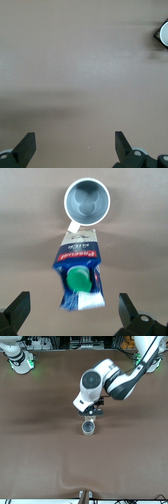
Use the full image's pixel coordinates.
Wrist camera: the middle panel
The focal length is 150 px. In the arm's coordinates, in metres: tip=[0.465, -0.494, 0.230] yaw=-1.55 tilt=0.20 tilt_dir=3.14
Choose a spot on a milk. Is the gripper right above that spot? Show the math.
Milk: at (79, 274)
Where the gripper would land: (76, 284)
Gap right in the picture: about 0.004 m
Gap up in the picture: about 0.014 m
Picture right, in the arm's axes = (cos(yaw), sin(yaw)) = (cos(-1.55), sin(-1.55)) = (0.021, -1.000)
Picture up, in the arm's axes = (-sin(yaw), cos(yaw)) = (1.000, 0.021)
Move = gap right * picture right + gap up * picture up = 0.004 * (0.021, -1.000) + 0.014 * (1.000, 0.021) = (0.014, -0.004) m
Goal = tip + move = (0.465, -0.494) + (0.014, -0.004) = (0.479, -0.498) m
Distance to move = sqrt(0.014^2 + (-0.004)^2) = 0.015 m
Lined up (within 0.02 m)? 0.015 < 0.02, so yes
